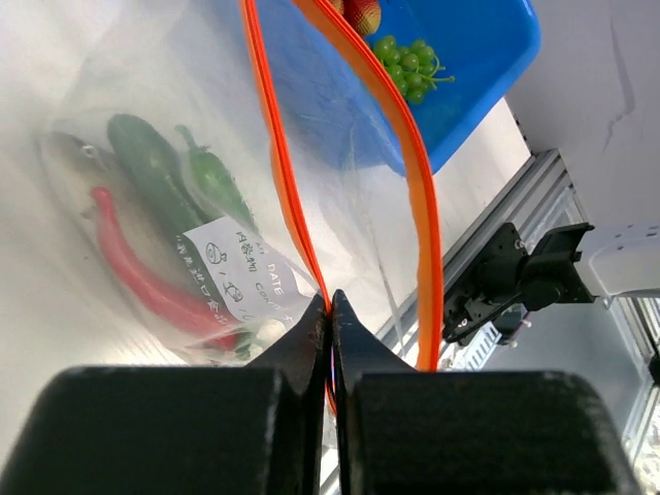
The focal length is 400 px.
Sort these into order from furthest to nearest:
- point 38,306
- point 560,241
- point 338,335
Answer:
point 560,241 > point 38,306 > point 338,335

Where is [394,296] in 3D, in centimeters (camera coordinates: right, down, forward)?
(7.4, 6.4, 47.4)

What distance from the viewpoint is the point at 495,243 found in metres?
0.554

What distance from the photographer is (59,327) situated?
0.297m

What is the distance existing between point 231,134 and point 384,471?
375 mm

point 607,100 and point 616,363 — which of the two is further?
point 616,363

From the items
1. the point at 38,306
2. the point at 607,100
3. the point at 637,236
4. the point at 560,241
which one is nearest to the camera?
the point at 38,306

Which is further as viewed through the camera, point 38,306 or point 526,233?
point 526,233

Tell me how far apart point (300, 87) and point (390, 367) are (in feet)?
1.190

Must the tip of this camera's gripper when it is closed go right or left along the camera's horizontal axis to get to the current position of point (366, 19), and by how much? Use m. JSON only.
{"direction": "right", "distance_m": 0.037}

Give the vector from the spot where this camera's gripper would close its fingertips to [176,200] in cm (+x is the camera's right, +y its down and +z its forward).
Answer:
(-12.0, -5.0, 17.4)

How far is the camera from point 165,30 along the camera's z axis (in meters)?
0.349

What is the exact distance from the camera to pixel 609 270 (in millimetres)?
396

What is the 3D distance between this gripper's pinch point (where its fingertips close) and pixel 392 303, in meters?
0.334

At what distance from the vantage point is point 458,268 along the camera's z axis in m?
0.521

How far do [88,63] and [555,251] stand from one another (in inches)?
18.86

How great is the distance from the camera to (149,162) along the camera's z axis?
0.319m

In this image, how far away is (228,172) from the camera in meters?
0.369

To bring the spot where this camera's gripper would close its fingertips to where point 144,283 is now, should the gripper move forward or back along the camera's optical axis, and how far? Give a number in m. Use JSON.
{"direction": "forward", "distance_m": 0.162}

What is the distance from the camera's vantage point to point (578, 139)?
66.1 centimetres

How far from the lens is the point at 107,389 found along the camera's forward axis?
35 millimetres

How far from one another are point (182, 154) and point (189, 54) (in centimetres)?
9.1

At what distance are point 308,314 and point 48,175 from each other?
11.06 inches

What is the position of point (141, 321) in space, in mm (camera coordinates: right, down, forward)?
(-152, 64, 326)

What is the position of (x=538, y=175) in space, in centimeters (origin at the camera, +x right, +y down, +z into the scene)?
(33.7, -10.5, 65.7)

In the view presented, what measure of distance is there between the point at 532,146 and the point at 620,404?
1.652 ft

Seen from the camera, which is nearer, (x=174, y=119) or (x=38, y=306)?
(x=38, y=306)
